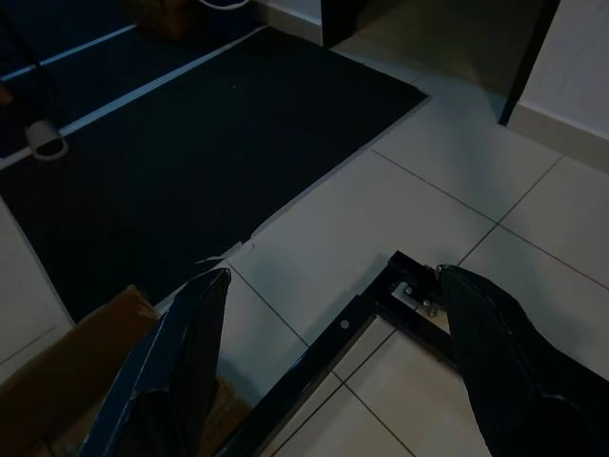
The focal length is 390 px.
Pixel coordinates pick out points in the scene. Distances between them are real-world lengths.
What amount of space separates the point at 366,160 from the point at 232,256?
1.558 ft

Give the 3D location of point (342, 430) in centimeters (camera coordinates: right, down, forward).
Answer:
(7.0, 38.5, 72.8)

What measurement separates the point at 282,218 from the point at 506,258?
55.2 cm

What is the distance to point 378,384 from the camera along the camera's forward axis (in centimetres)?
77.0

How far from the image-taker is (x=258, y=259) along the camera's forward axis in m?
0.959

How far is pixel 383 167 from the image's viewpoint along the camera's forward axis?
1103mm

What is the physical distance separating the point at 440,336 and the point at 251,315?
40.6cm

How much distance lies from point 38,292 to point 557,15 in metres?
1.416

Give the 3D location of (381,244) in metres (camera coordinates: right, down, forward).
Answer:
(0.187, 0.045, 0.951)

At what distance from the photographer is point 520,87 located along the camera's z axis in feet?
3.460

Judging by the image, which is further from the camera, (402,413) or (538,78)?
(538,78)

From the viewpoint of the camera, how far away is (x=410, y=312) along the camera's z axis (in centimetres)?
72.3

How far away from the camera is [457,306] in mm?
103

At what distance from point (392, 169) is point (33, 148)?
1.134 meters

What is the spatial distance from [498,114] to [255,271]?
87.7 centimetres

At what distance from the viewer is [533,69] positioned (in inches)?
39.64

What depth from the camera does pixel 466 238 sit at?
36.84 inches

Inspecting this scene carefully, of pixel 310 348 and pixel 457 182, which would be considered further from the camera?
pixel 457 182

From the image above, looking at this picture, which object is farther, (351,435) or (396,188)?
(396,188)

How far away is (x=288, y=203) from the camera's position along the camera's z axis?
3.464 feet

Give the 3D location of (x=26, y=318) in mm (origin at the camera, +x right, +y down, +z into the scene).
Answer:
(-661, 219, 916)
